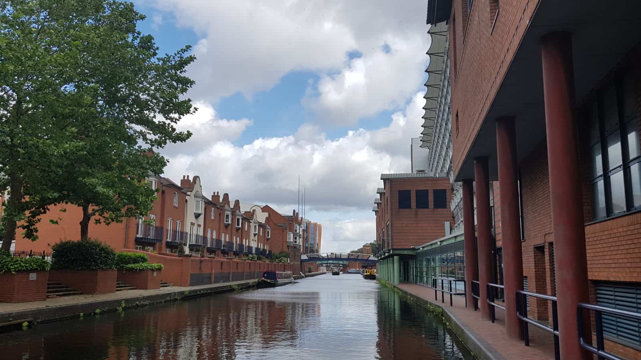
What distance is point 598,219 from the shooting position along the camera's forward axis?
1005 cm

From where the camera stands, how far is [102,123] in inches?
752

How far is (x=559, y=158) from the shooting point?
7.17 metres

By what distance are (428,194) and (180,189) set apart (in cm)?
2456

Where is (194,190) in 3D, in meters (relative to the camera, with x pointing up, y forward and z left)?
(-1.10, 53.28, 13.03)

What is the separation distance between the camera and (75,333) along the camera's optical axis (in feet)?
40.9

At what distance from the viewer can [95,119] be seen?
19.5 metres

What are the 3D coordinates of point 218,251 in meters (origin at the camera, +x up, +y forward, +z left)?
(-8.56, 61.69, 12.26)

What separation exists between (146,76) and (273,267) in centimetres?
5131

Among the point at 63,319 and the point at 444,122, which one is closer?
the point at 63,319

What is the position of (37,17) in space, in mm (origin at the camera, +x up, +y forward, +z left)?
(6189, 19625, 10799)

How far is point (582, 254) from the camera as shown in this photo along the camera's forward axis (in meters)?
6.83

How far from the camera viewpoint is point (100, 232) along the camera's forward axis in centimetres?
3675

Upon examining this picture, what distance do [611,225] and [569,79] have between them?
308cm

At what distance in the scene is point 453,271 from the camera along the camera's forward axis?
28.7 m

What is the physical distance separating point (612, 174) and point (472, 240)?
785 cm

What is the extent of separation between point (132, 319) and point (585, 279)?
13524mm

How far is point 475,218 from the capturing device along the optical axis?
29.0 meters

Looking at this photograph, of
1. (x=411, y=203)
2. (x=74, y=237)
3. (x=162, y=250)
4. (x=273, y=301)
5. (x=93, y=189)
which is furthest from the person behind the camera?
(x=411, y=203)

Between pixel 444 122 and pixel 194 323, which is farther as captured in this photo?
pixel 444 122

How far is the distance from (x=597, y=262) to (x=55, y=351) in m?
10.4

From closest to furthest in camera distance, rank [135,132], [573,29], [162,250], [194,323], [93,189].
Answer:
[573,29]
[194,323]
[93,189]
[135,132]
[162,250]

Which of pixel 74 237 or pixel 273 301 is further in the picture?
pixel 74 237
